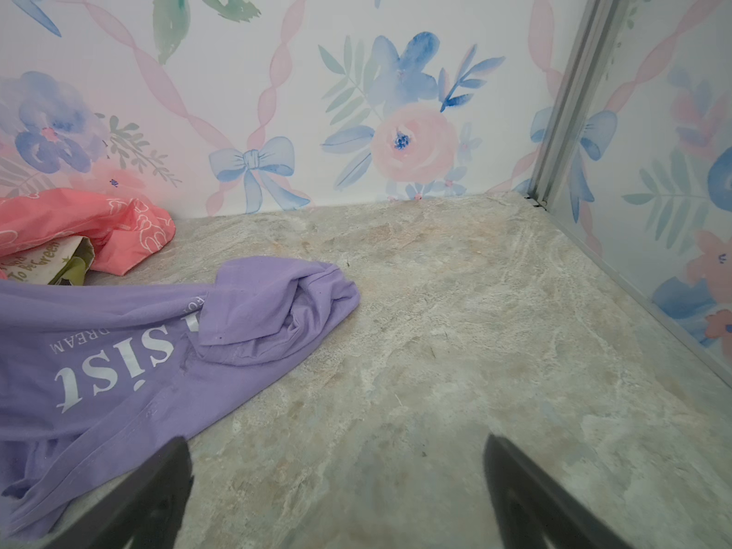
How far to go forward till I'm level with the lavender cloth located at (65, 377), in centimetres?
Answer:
around 14.5cm
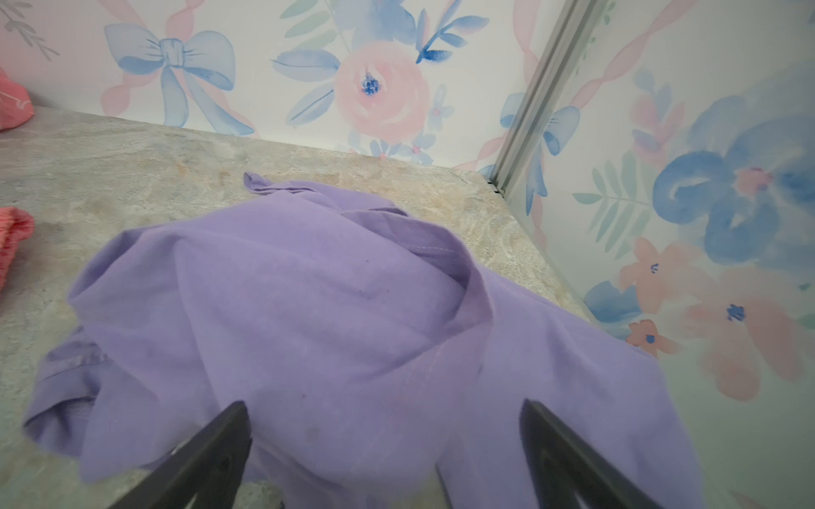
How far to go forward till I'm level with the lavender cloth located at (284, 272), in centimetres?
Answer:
around 5.3cm
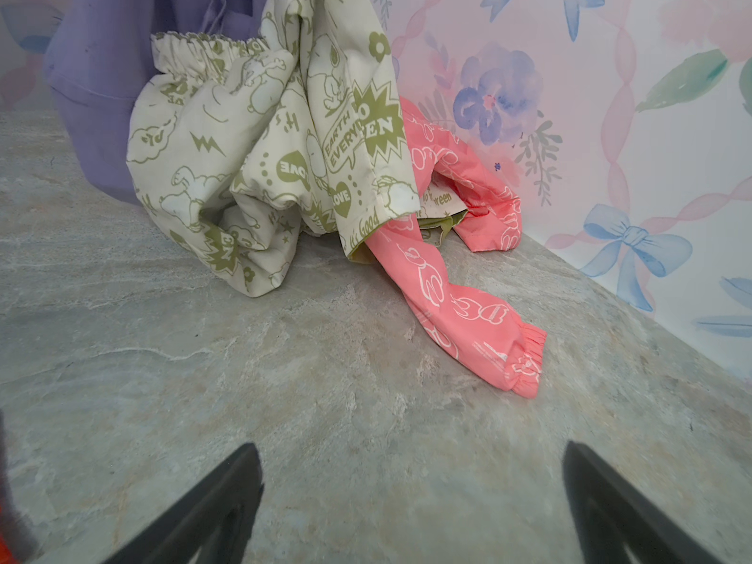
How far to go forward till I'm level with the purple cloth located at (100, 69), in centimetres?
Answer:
around 20.7cm
